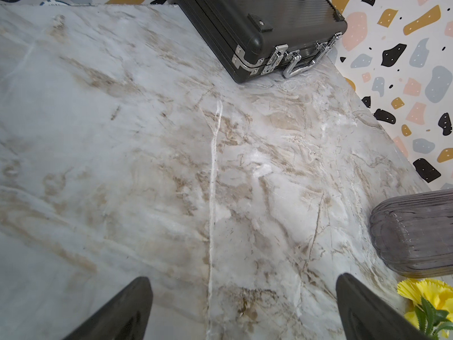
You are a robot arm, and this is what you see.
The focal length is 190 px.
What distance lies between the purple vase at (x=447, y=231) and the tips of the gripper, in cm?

The separation between the fingertips and the purple vase at (x=447, y=231) measures 25.6 centimeters.

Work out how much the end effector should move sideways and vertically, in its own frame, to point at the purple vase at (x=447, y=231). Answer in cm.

To center the purple vase at (x=447, y=231) on the tool axis, the gripper moves 22.7 centimeters to the right and 6.0 centimeters down.

